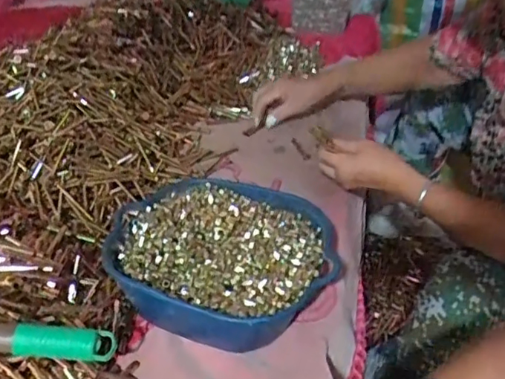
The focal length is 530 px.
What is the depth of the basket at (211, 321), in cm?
58.9
